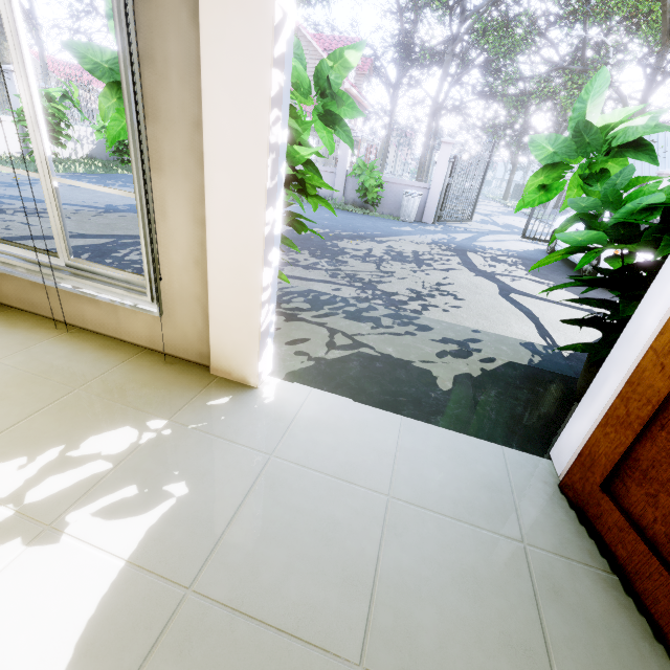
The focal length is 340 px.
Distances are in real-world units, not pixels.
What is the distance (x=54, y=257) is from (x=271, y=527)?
193 cm

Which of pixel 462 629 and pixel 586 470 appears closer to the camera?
pixel 462 629

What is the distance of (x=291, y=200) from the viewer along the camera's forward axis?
11.9m

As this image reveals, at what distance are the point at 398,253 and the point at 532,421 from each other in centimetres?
532

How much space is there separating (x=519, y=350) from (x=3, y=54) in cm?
3628

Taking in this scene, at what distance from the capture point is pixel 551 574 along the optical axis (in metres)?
1.13

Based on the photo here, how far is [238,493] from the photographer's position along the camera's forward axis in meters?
1.23

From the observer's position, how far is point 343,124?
8.21 ft

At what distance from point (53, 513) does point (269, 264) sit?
1.17 metres

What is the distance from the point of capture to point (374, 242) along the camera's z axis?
7418mm

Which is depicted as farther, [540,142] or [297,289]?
[297,289]

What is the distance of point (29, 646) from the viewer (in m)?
0.80

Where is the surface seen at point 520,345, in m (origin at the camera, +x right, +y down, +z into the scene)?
(1.80, 0.11, 3.24)

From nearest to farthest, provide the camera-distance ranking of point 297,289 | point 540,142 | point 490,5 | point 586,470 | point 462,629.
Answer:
point 462,629
point 586,470
point 540,142
point 297,289
point 490,5

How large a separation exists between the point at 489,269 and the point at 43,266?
6.77m

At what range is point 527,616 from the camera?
1.01 metres

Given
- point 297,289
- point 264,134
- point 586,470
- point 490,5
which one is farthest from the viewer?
point 490,5

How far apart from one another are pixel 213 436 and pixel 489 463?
1.25 meters

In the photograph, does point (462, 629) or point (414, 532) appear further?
point (414, 532)

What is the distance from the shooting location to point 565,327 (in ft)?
14.2

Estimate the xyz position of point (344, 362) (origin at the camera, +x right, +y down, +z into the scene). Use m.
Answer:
(0.06, 0.18, 2.13)

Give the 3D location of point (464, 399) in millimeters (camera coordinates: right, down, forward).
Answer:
(757, 377, 1961)

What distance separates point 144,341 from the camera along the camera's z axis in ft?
6.34
